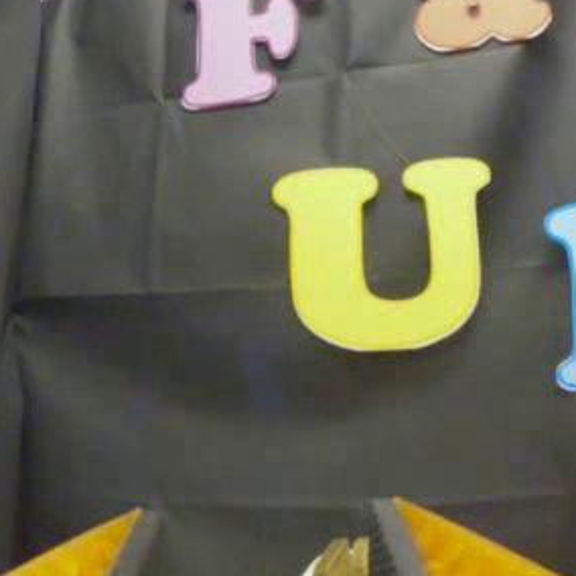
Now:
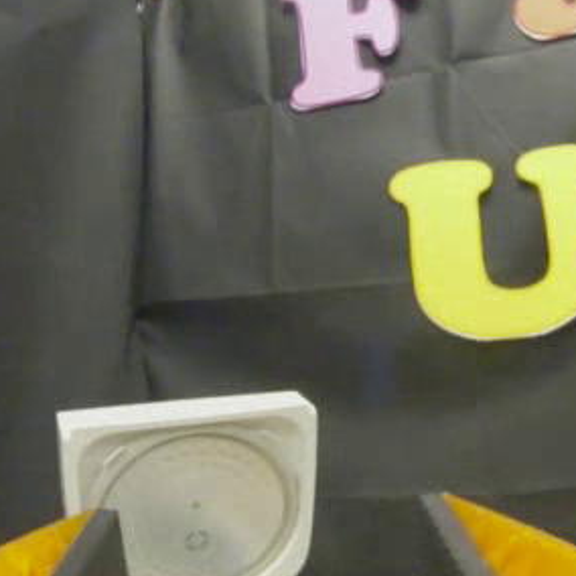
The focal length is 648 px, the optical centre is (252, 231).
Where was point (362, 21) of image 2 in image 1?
[261, 22]
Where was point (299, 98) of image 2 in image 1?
[189, 97]
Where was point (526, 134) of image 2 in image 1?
[415, 145]
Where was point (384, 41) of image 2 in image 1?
[281, 44]
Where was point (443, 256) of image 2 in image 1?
[322, 264]
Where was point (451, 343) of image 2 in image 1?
[326, 352]
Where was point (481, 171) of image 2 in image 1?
[367, 180]
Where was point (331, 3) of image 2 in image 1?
[232, 2]
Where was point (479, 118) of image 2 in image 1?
[369, 127]
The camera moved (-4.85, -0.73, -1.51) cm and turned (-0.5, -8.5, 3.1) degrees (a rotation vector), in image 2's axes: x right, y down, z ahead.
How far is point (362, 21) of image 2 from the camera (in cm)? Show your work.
In image 1: (261, 22)
Lens distortion: too large to triangulate
Depth ≈ 127.0 cm
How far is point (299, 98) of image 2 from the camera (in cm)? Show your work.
In image 1: (189, 97)
Lens distortion: too large to triangulate
Depth ≈ 130.1 cm
